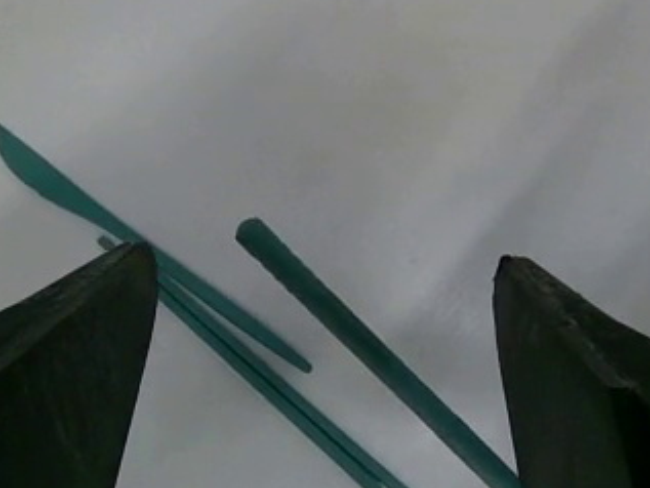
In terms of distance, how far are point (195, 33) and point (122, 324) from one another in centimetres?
29.9

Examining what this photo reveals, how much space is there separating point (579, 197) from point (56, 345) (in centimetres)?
42.6

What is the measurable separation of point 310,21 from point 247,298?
0.496 ft

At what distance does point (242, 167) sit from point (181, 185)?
0.108 ft

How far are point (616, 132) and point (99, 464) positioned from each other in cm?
44.6

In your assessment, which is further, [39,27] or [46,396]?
[39,27]

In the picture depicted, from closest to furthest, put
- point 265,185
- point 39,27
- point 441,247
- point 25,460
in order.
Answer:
point 25,460 < point 39,27 < point 265,185 < point 441,247

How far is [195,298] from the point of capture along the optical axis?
396mm

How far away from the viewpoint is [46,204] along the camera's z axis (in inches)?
14.71

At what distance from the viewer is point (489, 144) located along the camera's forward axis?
1.520 ft

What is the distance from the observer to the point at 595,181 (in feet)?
1.606

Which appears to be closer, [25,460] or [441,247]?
[25,460]

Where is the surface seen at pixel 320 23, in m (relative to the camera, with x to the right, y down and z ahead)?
(-0.002, -0.120, 0.430)

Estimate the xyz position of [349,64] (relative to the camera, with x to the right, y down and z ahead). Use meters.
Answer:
(0.014, -0.098, 0.434)

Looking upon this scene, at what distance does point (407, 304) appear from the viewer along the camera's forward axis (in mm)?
437

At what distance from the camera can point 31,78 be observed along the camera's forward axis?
37.4cm

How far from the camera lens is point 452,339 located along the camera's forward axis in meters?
0.445

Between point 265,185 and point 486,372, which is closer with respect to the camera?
point 265,185

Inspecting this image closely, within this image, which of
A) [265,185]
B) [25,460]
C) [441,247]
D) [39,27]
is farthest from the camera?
[441,247]

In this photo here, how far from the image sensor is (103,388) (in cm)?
12.4

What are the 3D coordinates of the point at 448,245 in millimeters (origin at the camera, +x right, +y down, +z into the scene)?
(69, 0, 449)

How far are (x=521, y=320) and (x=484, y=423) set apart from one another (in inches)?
13.53

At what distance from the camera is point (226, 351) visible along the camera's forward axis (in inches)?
15.65
